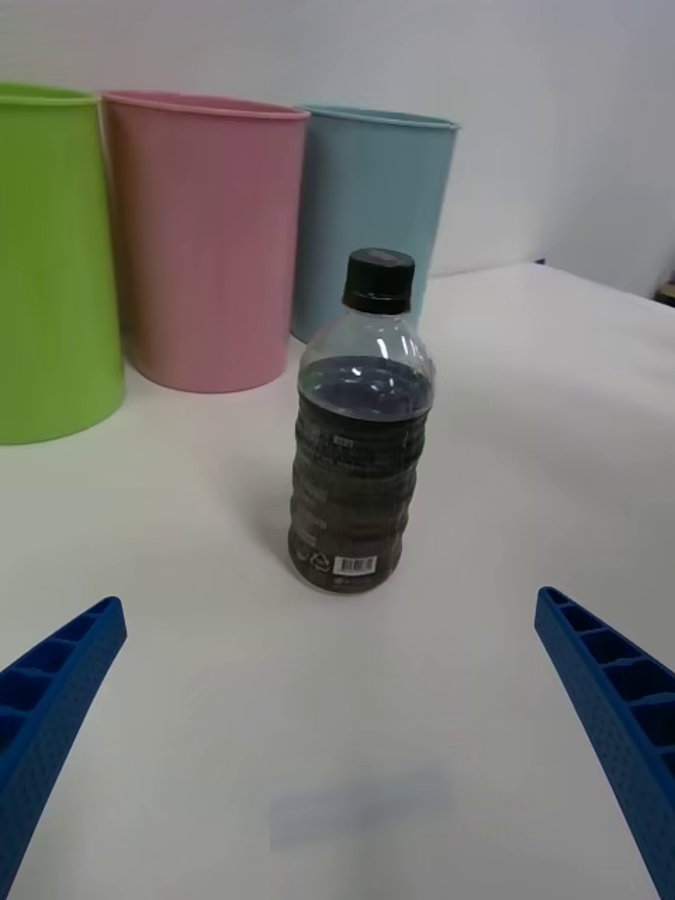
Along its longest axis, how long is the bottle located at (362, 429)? 18.3 centimetres.
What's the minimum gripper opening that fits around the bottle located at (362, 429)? 6.3 centimetres.
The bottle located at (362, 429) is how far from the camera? 25.5 centimetres.
